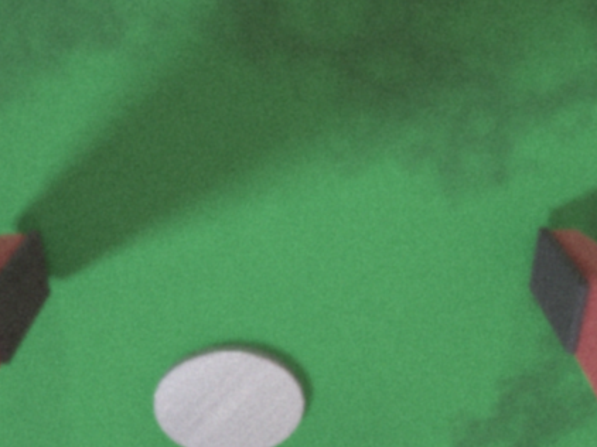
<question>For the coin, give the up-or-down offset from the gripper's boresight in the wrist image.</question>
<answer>Down: 1.1 in.</answer>
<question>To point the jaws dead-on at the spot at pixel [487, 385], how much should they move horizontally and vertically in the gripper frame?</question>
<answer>Right: 1.3 in, down: 1.2 in.</answer>
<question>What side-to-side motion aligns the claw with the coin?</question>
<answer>Left: 0.4 in.</answer>
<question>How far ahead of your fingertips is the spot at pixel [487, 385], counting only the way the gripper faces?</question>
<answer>About 0.2 in.</answer>
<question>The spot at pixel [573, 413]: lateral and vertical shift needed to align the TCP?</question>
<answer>Right: 2.0 in, down: 1.5 in.</answer>
